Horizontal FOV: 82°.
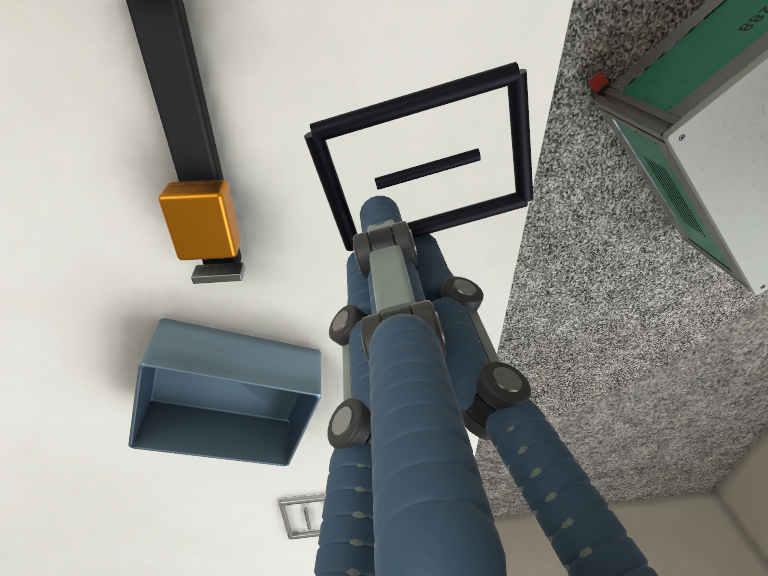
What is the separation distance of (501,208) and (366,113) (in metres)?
0.065

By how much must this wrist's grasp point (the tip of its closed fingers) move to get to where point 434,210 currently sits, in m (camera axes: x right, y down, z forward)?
(0.033, -0.042, 0.135)

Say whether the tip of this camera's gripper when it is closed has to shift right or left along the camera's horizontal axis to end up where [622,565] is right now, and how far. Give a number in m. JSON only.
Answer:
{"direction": "right", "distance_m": 0.045}

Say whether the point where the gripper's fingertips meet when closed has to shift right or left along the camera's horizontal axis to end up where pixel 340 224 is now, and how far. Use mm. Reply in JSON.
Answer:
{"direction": "left", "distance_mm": 20}

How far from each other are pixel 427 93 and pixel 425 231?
0.171ft

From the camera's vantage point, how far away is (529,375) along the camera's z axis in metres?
1.602

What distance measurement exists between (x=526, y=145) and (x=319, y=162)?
0.075 meters

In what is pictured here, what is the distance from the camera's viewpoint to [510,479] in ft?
6.660

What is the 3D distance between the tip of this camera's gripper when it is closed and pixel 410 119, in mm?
133

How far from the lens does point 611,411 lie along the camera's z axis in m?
1.796

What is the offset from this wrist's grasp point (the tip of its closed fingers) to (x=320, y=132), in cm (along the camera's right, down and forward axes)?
(-2.4, -4.0, -2.6)

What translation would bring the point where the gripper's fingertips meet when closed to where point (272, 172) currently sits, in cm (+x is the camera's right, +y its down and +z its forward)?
(-7.4, -6.1, 10.5)

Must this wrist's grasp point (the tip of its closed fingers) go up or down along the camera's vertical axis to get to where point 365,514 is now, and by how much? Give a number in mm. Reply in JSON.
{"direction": "down", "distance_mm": 68}

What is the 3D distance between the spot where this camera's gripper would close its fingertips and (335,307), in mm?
184

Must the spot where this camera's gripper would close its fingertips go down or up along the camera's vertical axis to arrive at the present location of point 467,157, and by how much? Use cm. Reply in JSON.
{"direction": "up", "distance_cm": 3.5}

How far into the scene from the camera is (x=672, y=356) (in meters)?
1.630

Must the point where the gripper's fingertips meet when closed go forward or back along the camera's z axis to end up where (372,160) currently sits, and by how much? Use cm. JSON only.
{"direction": "forward", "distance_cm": 10.8}

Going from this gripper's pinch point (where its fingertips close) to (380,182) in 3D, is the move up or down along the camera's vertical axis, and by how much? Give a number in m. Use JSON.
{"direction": "up", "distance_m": 0.026}

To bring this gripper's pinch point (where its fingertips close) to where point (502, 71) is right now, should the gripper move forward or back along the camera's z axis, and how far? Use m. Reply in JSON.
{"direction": "back", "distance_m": 0.031}

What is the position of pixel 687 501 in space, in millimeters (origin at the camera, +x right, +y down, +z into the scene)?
(1590, 1119, 2298)
